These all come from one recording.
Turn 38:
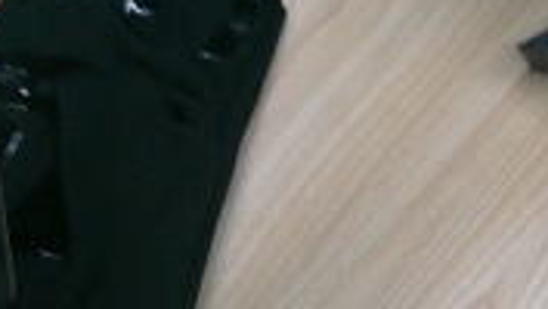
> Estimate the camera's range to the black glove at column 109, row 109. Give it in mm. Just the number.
213
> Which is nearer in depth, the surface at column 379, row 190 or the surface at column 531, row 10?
surface at column 379, row 190
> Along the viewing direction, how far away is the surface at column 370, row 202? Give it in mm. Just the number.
227
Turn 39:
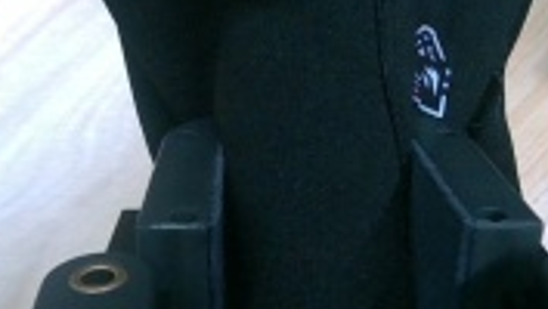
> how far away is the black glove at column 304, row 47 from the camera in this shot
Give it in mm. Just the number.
101
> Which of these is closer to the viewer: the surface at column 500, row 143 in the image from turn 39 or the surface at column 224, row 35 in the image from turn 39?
surface at column 224, row 35 in the image from turn 39
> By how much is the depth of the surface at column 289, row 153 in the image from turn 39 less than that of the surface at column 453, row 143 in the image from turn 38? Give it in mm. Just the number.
143
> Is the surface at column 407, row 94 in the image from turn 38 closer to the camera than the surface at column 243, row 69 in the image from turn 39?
no
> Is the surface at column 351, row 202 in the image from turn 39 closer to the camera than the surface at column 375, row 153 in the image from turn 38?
yes
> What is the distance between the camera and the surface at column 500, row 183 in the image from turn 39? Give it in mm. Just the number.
91
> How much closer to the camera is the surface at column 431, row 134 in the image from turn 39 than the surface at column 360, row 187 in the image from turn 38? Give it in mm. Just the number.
122
